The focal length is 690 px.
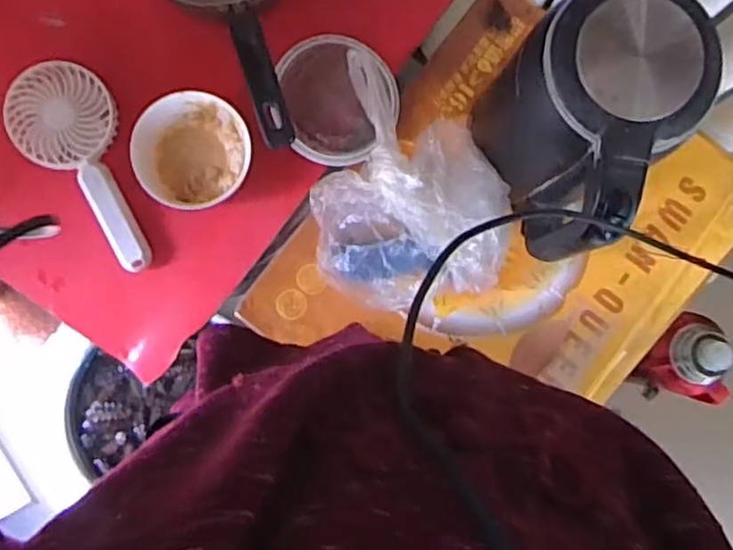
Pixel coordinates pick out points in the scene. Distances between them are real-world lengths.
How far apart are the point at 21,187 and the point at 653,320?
67.0cm

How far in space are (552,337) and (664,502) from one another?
1.567 feet

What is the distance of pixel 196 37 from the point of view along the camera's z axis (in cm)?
73.8

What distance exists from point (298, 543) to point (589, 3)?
1.465 feet

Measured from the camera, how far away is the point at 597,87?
48.7 centimetres

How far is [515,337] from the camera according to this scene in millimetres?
730

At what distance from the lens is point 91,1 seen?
0.730 m

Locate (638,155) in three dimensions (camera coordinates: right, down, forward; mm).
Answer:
(192, -84, 487)

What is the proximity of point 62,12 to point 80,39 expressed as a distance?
0.035 meters

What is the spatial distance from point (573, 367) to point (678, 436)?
67.7 cm

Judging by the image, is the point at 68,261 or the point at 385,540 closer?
the point at 385,540

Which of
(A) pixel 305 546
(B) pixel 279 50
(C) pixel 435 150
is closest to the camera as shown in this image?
(A) pixel 305 546

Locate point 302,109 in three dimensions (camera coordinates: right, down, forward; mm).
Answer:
(-66, -171, 711)

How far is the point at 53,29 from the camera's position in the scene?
2.346 ft

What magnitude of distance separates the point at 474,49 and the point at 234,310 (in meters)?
0.378

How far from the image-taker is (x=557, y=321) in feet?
2.392

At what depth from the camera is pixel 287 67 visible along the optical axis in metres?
0.694

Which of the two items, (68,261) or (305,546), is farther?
(68,261)

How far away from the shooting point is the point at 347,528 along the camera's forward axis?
0.668 ft

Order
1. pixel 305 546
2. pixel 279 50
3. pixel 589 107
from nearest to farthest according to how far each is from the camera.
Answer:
pixel 305 546
pixel 589 107
pixel 279 50

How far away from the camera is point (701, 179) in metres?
0.736

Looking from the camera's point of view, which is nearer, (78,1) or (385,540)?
(385,540)

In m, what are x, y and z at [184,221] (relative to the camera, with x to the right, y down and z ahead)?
(-0.188, -0.055, 0.712)
